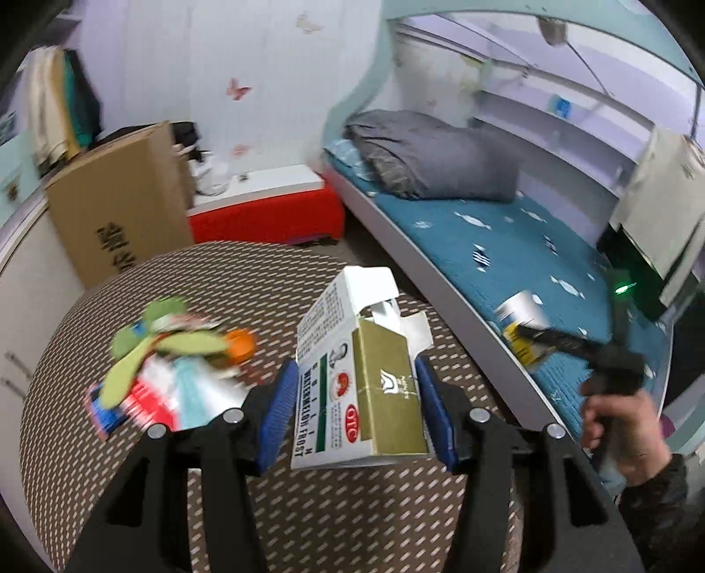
### Which is the far one, the point at (522,151) or the point at (457,277)?
the point at (522,151)

### Which is the far one, the point at (573,378) or the point at (376,81)?
the point at (376,81)

### Which is the far one, the point at (356,392) or the point at (400,178)?
the point at (400,178)

